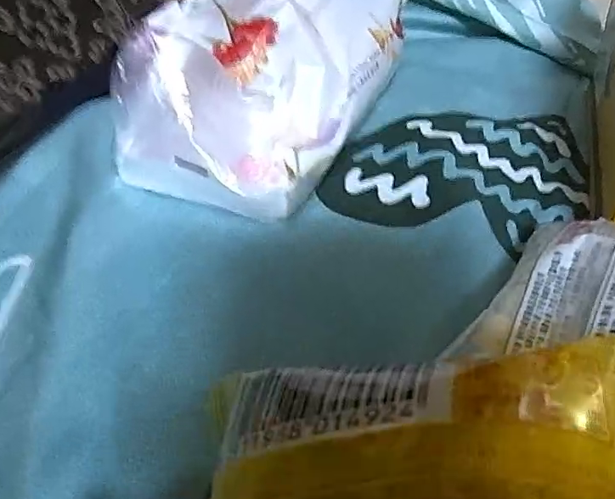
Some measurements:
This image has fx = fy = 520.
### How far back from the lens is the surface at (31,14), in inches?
About 7.5 inches from the camera.

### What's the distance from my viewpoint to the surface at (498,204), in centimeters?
21.9 centimeters, roughly.

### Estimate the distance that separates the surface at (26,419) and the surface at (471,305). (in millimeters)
I get 151 millimeters.

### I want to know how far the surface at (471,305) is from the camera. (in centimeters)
Depth: 17.5 centimeters.

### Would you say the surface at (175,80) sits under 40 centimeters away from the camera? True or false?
True

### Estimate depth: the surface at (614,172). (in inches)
I'd say 7.3 inches.

